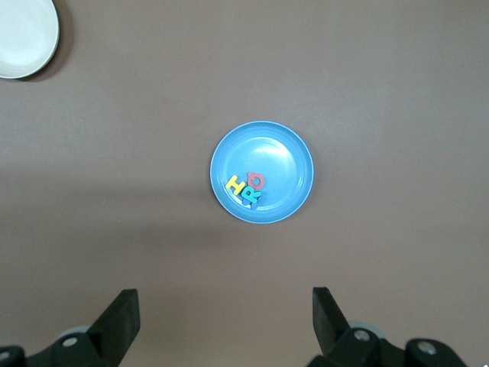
Q: Measure the straight-line distance from the blue plate @ column 270, row 153 to the cream plate @ column 24, row 34. A rough figure will do. Say it as you would aloud.
A: Five hundred thirty-three millimetres.
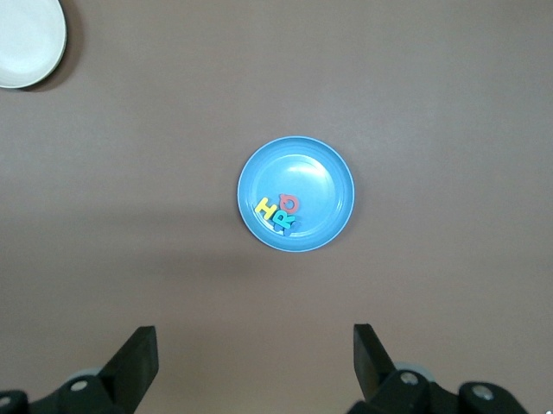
Q: Measure the straight-line distance from the blue plate @ column 315, row 177 to the cream plate @ column 26, row 38. A rough figure will do. Say it as you would aloud.
A: Five hundred fifty-two millimetres.
